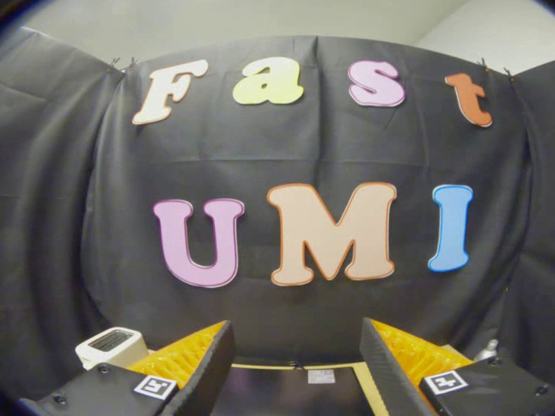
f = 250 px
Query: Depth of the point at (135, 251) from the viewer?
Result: 72.8 centimeters
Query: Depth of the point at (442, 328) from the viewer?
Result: 61.5 centimeters
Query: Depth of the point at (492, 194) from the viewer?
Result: 62.3 centimeters
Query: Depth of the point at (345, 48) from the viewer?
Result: 70.5 centimeters
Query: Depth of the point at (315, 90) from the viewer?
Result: 69.6 centimeters
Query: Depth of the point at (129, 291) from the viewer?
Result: 72.4 centimeters
